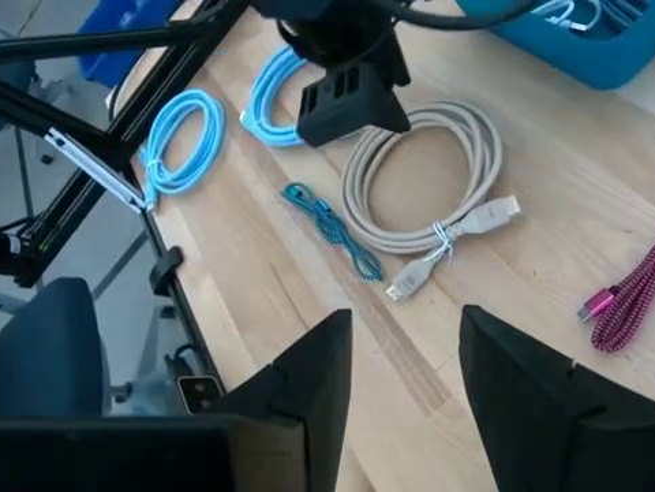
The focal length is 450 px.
The gap between the jaw tips and the blue bin at <602, 56> is about 26.4 cm.
